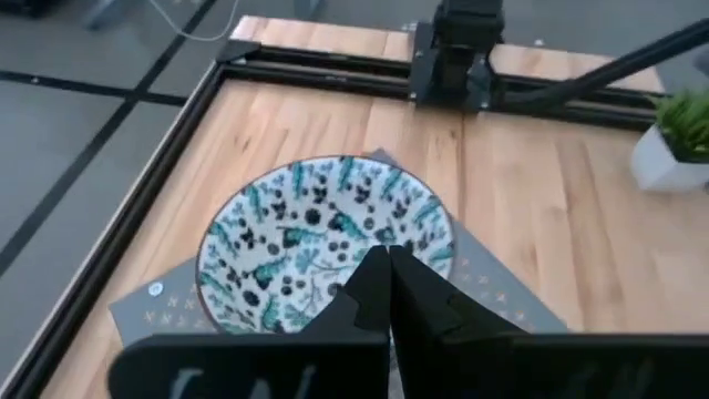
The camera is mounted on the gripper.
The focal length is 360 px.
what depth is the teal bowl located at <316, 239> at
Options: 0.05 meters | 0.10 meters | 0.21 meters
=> 0.21 meters
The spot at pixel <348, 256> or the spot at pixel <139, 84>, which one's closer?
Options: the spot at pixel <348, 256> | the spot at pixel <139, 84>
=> the spot at pixel <348, 256>
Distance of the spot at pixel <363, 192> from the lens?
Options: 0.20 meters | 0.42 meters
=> 0.20 meters
